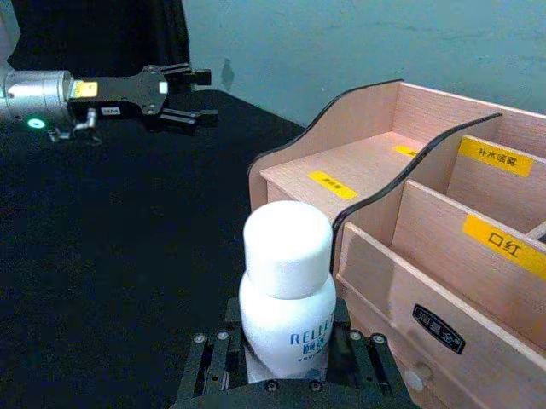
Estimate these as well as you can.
**Question:** Which sits in front relative to the camera, the point at (x=388, y=25) or the point at (x=14, y=287)?
**Answer:** the point at (x=14, y=287)

**Question:** Which object has the greater depth, the point at (x=188, y=67) or the point at (x=52, y=14)?
**Answer:** the point at (x=52, y=14)

**Question:** What is the depth separation between the point at (x=393, y=380) and the point at (x=279, y=47), the farther of the two?
**Answer:** around 500 millimetres

**Question:** Between the point at (x=14, y=287) and the point at (x=161, y=25), what's the distance?
**Answer:** around 787 millimetres

**Question:** Please estimate how far the point at (x=52, y=14) lies from the point at (x=279, y=47).
**Answer:** around 540 millimetres

**Question:** Depth to the point at (x=161, y=25), please.
**Answer:** around 872 millimetres

